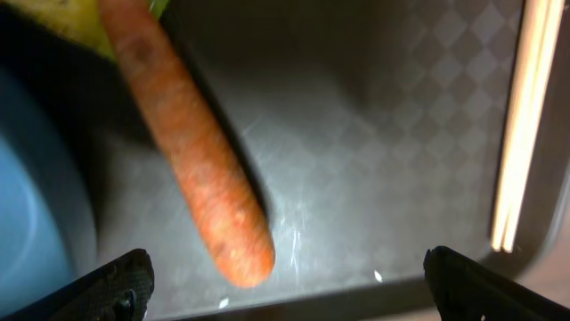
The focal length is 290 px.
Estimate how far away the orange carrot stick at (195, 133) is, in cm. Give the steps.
Real span ≈ 2.3 cm
Edges: (162, 150), (217, 123)
Span in the image = sqrt((217 - 162)^2 + (150 - 123)^2) = 61 px
Distance from the camera = focal length * real span / span in the image = 290 * 2.3 / 61 = 10.9 cm
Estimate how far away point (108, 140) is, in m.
0.126
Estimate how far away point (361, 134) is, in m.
0.137
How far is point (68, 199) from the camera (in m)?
0.098
